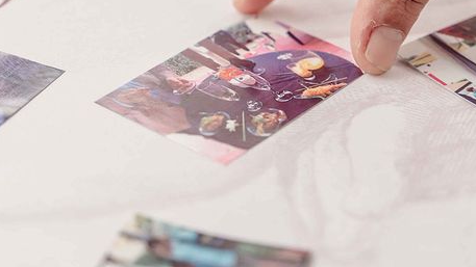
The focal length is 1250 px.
Could you tell me how long the printed photograph at (234, 86) is in the real world? No need to be exact. 7 cm
